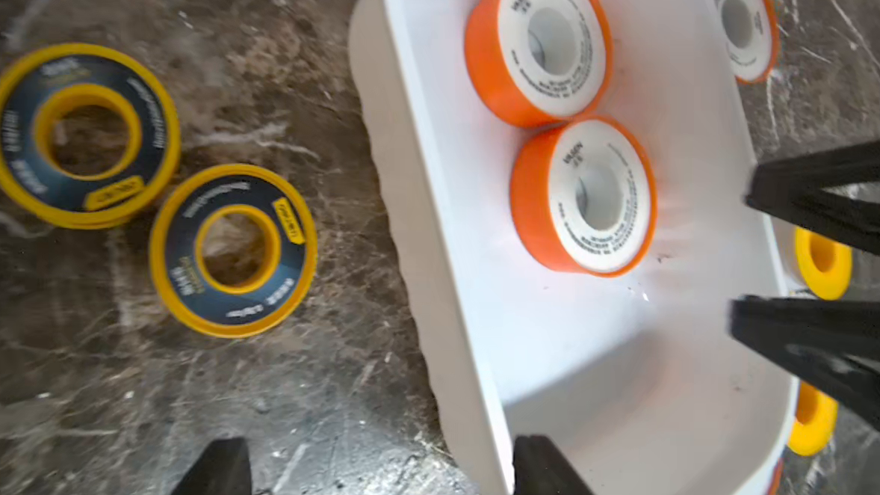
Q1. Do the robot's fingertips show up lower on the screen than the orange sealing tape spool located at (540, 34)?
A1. yes

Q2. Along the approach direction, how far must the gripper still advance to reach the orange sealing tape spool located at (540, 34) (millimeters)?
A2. 178

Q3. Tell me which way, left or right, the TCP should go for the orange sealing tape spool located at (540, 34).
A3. right

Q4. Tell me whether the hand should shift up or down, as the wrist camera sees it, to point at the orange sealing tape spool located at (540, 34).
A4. up

